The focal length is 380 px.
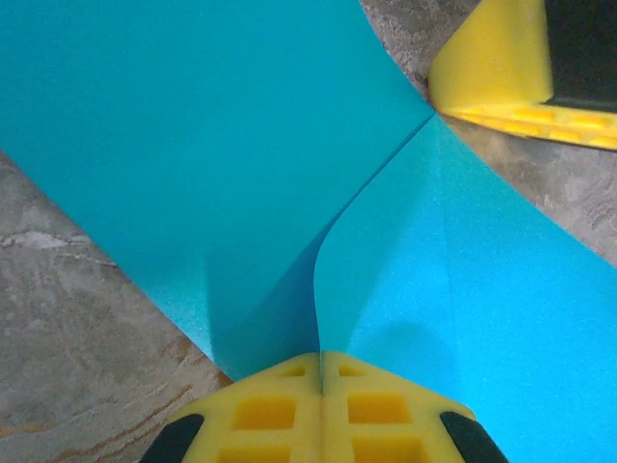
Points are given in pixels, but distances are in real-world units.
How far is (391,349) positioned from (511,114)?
0.070 metres

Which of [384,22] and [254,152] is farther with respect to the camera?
[384,22]

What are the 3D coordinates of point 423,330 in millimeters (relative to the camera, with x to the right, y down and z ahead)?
(31, 28, 107)

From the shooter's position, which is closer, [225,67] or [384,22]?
[225,67]

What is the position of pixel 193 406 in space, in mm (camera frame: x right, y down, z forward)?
(-21, 31, 66)

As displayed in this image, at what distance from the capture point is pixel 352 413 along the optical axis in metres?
0.070

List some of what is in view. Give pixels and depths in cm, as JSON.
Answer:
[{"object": "paper", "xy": [192, 145], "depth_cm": 9.0}]

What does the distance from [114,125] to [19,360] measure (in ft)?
0.171

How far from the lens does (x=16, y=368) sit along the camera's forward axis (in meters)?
0.074

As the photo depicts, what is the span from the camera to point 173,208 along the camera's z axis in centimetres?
8.7

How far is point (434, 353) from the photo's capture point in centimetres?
10.8

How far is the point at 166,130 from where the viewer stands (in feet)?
0.291

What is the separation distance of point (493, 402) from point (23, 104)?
14.3cm

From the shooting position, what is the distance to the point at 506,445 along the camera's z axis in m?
0.112

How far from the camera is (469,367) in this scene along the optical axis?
11.1 centimetres

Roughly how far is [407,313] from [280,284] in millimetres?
38

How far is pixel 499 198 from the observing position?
0.123 m

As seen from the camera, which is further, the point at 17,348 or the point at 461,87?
the point at 461,87
